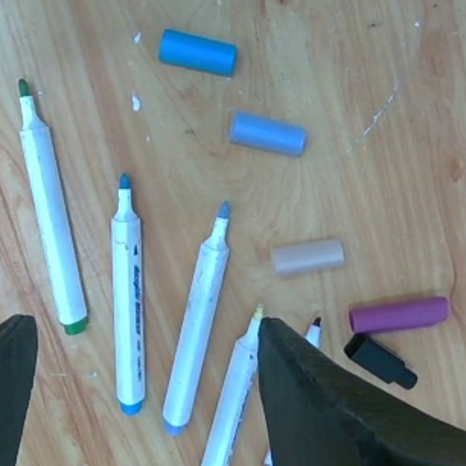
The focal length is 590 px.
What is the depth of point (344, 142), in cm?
25.4
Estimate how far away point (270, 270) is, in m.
0.269
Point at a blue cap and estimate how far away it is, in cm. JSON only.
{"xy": [255, 131], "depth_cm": 24.4}
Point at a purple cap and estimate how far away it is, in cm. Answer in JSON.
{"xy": [424, 312], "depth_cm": 26.1}
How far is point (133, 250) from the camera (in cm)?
25.8
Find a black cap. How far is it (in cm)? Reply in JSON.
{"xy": [363, 351], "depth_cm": 26.5}
